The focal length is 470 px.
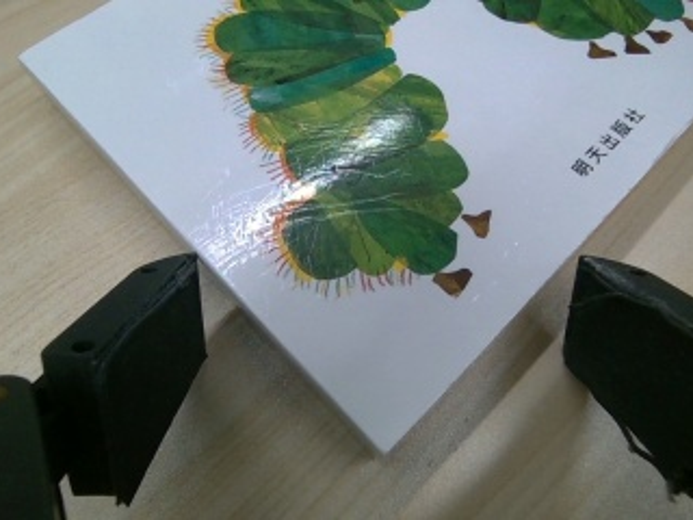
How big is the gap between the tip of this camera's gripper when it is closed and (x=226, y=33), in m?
0.074

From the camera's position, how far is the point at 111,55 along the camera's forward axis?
109 mm

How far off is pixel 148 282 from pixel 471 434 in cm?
6.8

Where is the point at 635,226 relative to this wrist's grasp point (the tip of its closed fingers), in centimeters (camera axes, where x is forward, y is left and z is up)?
(0.2, -6.2, 1.6)

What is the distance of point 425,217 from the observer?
0.095 metres

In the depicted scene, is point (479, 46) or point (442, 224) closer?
point (442, 224)

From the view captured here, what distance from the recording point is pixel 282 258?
90mm

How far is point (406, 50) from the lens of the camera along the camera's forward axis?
0.374 feet

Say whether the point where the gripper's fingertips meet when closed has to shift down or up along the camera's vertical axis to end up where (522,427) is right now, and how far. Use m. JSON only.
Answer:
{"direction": "down", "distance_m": 0.027}

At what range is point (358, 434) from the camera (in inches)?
3.54

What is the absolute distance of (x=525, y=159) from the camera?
0.101 meters

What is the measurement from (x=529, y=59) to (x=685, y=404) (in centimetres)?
8.5

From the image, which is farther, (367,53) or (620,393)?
(367,53)

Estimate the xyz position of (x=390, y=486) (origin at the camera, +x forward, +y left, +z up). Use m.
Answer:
(0.091, -0.009, -0.044)

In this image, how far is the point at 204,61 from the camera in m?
0.109

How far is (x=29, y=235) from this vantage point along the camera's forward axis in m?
0.115

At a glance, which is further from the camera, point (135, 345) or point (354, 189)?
point (354, 189)

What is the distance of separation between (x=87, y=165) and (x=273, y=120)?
56 millimetres

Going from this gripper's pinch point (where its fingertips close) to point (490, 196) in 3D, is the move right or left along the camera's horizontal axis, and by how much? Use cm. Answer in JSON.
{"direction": "right", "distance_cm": 2.0}

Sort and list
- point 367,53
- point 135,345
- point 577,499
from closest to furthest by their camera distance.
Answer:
point 135,345 → point 577,499 → point 367,53

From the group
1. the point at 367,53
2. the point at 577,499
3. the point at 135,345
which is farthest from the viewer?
the point at 367,53

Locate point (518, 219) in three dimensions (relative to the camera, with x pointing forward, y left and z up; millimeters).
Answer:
(96, -35, 8)

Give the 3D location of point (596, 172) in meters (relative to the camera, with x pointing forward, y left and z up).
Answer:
(0.102, -0.054, 0.019)

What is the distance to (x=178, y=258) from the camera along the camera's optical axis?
8.4 cm

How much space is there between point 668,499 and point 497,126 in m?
0.083

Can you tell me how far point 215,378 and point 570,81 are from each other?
0.351ft
